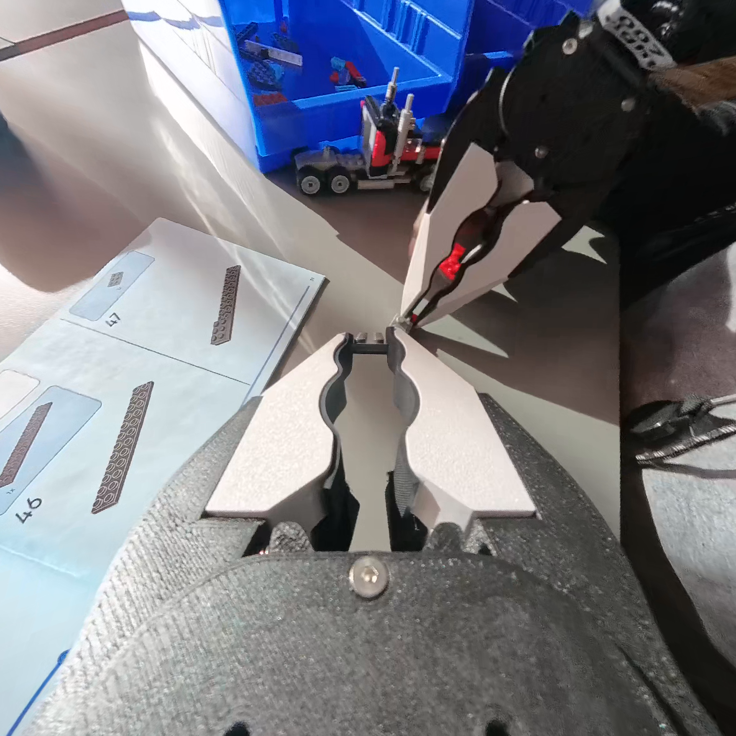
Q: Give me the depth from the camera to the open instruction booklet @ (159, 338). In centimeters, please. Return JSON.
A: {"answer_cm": 18.0}
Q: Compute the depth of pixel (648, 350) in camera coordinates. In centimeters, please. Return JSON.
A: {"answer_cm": 22.8}
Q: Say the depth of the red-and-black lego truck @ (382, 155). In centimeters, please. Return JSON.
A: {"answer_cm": 24.2}
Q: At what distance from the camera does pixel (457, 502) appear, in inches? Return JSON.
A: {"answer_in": 2.6}
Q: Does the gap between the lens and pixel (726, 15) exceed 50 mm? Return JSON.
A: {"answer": true}
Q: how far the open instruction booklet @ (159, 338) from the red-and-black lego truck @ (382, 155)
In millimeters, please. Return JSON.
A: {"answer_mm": 209}
